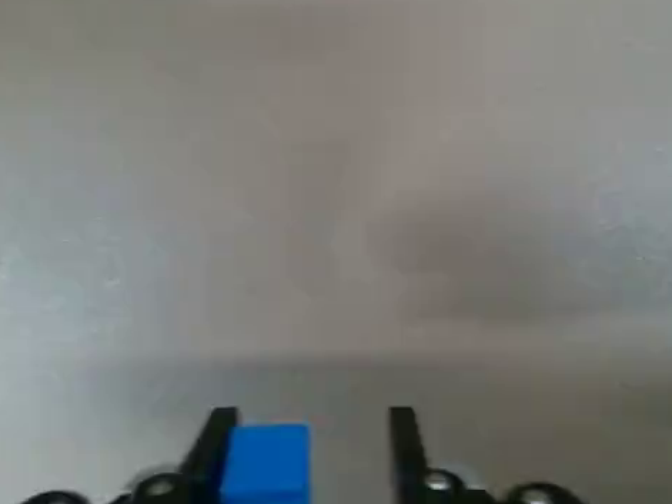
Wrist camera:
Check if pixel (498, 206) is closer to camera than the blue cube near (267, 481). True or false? False.
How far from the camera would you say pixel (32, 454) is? 24.8 centimeters.
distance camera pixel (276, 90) 16.8 centimeters.
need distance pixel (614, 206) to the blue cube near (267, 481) 12.9 centimeters.
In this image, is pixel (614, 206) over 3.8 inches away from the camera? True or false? True.
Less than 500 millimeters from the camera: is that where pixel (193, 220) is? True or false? True.
